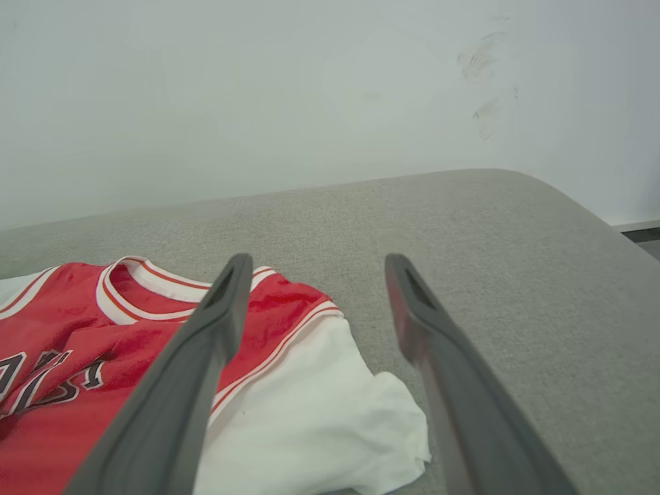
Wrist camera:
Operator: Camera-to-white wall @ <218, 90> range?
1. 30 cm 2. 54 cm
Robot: 2
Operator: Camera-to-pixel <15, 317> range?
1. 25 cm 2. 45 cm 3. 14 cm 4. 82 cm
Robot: 1
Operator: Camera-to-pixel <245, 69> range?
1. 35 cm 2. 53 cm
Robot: 2
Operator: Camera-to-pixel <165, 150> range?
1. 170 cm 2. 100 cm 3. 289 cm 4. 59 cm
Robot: 4
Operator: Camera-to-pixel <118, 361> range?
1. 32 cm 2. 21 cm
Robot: 2
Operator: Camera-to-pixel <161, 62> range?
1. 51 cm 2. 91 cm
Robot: 1
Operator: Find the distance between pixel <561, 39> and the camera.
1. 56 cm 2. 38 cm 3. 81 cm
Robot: 1
